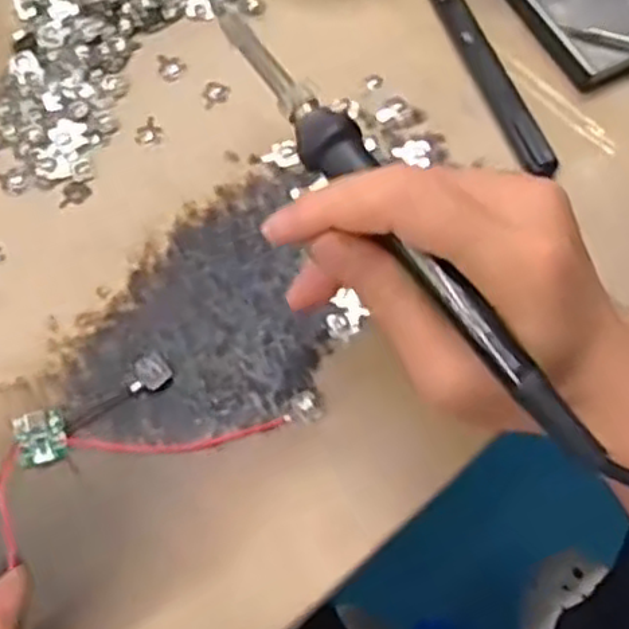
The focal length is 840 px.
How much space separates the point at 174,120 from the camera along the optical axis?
1.326 ft

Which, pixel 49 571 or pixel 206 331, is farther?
pixel 206 331

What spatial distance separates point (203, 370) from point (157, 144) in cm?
11.5

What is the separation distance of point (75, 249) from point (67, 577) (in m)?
0.138

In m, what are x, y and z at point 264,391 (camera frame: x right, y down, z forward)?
(-0.020, 0.031, 0.351)

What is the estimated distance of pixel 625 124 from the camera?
0.396 meters

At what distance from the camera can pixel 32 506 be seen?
336 mm

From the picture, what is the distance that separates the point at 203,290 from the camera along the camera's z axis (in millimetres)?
370

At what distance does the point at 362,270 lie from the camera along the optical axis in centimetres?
27.4

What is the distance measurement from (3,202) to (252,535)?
188 mm

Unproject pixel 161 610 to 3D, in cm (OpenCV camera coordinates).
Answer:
(-5.6, 11.0, 32.4)

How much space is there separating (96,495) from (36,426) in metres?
0.036

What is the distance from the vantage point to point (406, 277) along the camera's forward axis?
10.70 inches

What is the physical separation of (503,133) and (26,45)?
0.235 meters

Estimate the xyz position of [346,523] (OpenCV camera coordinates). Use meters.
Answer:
(0.013, 0.079, 0.324)

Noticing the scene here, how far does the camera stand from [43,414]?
343 mm

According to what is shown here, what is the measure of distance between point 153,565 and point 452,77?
0.860ft

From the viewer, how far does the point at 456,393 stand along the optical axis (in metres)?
0.275

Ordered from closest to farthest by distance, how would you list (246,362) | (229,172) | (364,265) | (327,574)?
(364,265), (327,574), (246,362), (229,172)

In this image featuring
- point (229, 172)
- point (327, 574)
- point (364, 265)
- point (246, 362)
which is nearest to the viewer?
point (364, 265)

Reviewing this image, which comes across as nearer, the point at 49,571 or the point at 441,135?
the point at 49,571

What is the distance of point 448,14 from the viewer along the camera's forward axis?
16.48 inches
